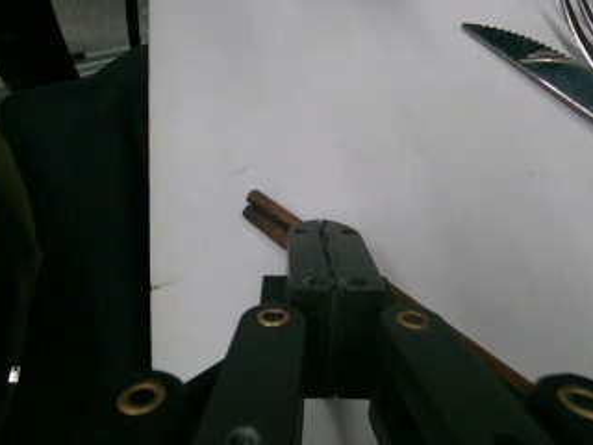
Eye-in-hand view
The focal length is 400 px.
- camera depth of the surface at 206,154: 0.134 m
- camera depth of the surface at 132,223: 0.186 m
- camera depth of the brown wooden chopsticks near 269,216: 0.121 m
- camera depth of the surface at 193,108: 0.144 m
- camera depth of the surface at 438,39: 0.150 m
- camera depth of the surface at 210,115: 0.142 m
